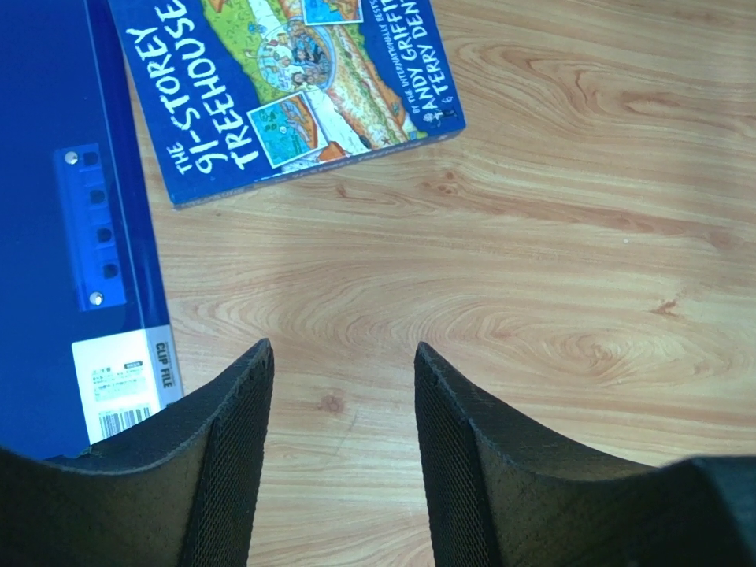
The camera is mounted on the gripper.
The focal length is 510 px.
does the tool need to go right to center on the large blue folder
no
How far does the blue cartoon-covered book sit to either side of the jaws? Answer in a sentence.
That's 1.4 in to the left.
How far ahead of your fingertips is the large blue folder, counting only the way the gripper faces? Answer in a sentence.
I'd say 3.2 in.
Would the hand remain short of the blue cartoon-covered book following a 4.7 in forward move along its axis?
yes
